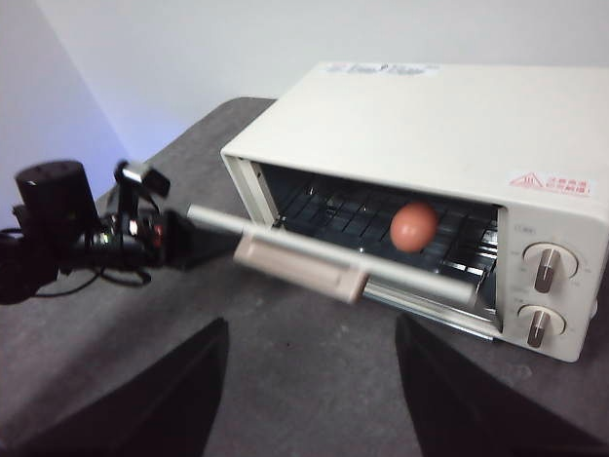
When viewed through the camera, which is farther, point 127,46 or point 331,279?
point 127,46

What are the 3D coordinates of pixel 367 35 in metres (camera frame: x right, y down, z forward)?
(0.112, -0.342, 0.776)

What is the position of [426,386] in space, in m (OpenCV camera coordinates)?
(0.027, 0.034, 0.096)

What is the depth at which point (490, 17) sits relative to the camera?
643mm

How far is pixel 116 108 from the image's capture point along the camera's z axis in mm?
1481

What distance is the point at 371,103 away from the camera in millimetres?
460

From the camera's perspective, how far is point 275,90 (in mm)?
1001

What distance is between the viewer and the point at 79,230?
0.44 meters

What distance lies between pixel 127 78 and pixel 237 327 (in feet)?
3.45

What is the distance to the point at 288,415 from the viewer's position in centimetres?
45.1

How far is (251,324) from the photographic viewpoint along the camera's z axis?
54.9 centimetres

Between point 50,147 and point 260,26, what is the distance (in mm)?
940

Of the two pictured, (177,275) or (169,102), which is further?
(169,102)

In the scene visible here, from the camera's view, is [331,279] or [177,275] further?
[177,275]

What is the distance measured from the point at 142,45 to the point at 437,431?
4.194 feet

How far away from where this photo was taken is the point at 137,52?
3.931 feet

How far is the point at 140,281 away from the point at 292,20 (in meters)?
0.56

